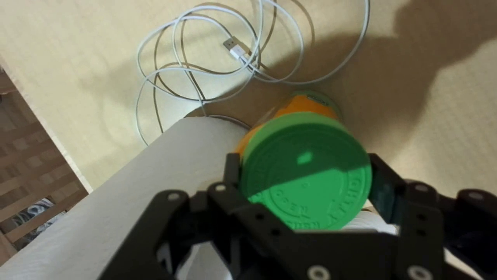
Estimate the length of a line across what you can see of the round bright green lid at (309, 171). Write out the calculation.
True size ≈ 7.2 cm
Edges: (254, 135), (362, 206)
Size in pixels = √((362 − 254)² + (206 − 135)²) = 129 px
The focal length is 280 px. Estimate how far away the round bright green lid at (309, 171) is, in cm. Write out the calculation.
Distance = focal length × true size ÷ size in pixels = 280 × 7.2 ÷ 129 = 15.6 cm
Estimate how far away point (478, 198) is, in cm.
11.2
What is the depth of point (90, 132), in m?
0.460
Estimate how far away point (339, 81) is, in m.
0.321
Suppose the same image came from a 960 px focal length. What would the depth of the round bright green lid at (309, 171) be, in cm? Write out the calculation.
Distance = focal length × true size ÷ size in pixels = 960 × 7.2 ÷ 129 = 53.6 cm
